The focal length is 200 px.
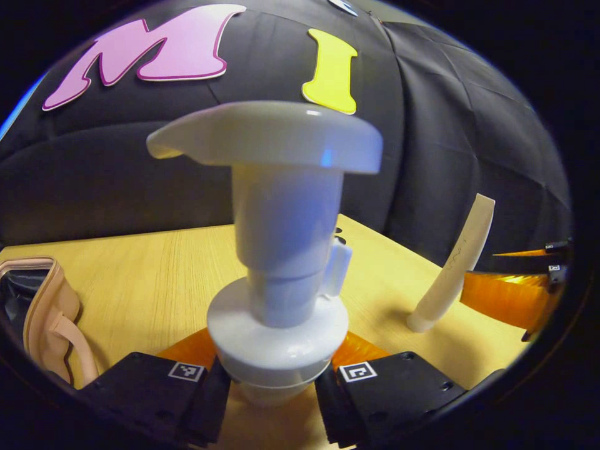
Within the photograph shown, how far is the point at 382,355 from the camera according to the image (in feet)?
0.26

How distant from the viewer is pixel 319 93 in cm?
32.7

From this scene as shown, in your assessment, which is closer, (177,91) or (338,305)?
(338,305)

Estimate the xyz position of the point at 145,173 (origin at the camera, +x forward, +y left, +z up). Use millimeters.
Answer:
(255, 257, 103)

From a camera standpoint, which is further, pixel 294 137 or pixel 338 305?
pixel 338 305

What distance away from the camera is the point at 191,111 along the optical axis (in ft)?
0.77

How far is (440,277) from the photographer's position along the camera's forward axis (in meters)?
0.16

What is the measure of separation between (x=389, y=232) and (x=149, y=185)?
0.69m

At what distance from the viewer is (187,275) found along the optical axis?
0.24 meters

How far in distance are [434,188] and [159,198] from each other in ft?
2.35

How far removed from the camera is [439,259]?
55.4 centimetres

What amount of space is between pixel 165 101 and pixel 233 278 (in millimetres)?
333

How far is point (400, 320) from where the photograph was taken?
19.9 cm

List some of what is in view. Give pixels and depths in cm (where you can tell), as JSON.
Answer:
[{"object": "tube", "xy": [455, 269]}, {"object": "open suitcase", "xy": [46, 309]}, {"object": "white pump bottle", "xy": [274, 262], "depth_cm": 5.2}]

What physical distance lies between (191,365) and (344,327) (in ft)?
0.24

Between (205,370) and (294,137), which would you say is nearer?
(294,137)

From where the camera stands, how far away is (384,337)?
0.17m

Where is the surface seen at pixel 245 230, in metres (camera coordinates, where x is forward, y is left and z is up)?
(0.051, 0.014, -0.002)
